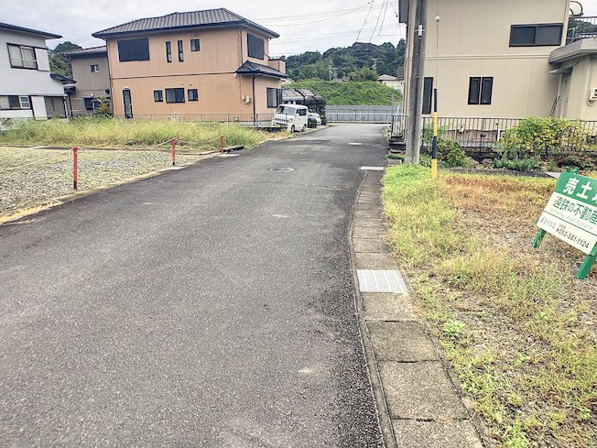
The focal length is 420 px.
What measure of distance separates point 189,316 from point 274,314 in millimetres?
766

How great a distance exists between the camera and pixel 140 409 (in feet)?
8.52

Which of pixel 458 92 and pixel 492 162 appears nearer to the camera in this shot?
pixel 492 162

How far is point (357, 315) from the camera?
381 centimetres

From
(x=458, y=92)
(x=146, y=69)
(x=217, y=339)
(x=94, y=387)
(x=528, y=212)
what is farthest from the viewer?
(x=146, y=69)

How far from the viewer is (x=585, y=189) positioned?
4.67 m

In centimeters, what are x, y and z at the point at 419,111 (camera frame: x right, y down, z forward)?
(323, -300, 1111)

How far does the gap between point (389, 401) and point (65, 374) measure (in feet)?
7.30

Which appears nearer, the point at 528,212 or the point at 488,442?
the point at 488,442

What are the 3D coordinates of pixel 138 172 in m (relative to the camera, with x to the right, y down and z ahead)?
(-4.48, -1.44, 11.79)

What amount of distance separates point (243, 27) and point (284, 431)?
1047 inches

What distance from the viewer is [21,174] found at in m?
11.1

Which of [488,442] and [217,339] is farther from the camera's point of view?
[217,339]

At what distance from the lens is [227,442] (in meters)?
2.34

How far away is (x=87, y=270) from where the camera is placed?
4827mm

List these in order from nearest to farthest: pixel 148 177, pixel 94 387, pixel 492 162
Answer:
pixel 94 387, pixel 148 177, pixel 492 162

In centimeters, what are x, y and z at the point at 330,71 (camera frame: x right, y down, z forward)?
(514, -2481, 6785)

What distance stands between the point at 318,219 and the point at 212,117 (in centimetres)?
2137

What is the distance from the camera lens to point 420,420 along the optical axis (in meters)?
2.47

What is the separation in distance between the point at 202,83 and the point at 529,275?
84.1 ft

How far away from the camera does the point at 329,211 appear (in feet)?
25.3

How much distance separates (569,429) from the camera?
7.68 feet

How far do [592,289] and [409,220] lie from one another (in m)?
2.67
